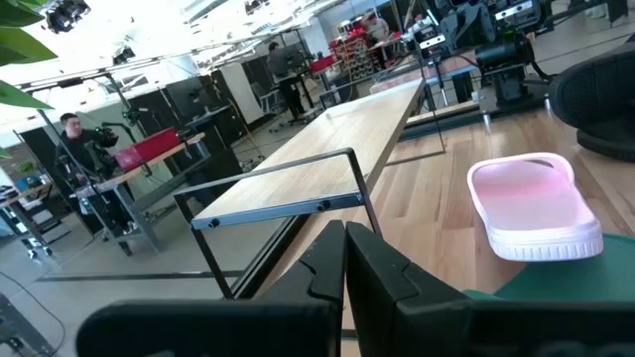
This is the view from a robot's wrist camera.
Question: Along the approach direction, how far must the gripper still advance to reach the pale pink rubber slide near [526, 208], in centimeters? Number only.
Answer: 19.3

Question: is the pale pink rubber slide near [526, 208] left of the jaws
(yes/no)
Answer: no

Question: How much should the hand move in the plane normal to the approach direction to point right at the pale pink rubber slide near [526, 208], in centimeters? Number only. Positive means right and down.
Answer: [19.5, 7.8]

